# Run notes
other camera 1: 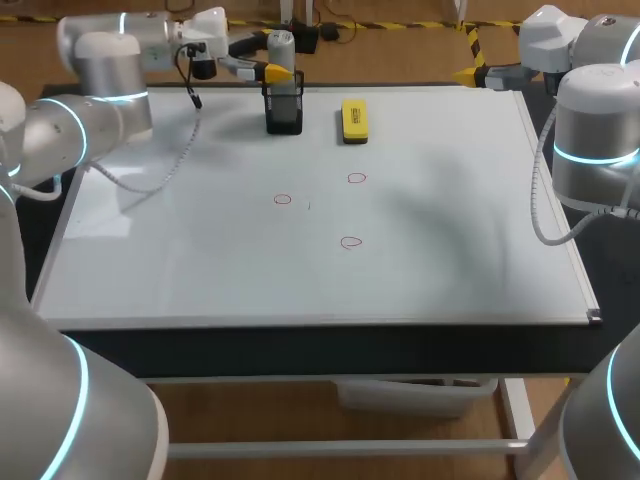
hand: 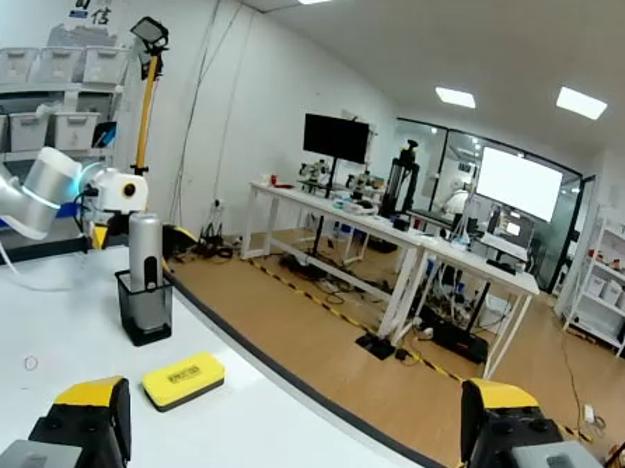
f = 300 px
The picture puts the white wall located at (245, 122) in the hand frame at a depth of 2.96 m.
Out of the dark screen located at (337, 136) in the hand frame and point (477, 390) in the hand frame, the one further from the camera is the dark screen located at (337, 136) in the hand frame.
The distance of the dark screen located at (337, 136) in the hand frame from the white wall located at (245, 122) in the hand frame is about 1.09 m.
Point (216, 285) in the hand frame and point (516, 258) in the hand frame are 2.16 m apart.
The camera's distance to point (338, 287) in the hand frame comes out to 2.62 m.
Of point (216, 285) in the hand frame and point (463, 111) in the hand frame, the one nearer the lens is point (216, 285) in the hand frame.
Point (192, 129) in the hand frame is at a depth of 2.51 m.
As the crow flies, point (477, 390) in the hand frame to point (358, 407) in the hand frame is 1.46 m.
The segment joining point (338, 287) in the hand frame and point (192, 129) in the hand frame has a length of 2.01 m.
